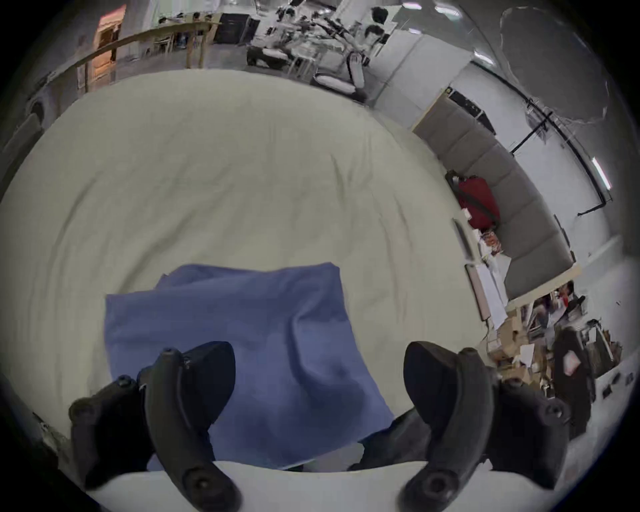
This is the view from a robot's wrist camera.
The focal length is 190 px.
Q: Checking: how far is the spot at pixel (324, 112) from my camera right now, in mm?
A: The depth is 499 mm.
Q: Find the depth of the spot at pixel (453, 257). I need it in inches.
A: About 16.1 in from the camera.
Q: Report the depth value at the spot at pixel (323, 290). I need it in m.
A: I'd estimate 0.208 m.
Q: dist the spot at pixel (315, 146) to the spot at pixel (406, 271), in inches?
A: Looks like 12.0 in.
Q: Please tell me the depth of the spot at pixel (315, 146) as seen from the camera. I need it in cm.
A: It's about 35.6 cm away.
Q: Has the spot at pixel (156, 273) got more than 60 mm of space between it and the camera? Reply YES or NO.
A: YES
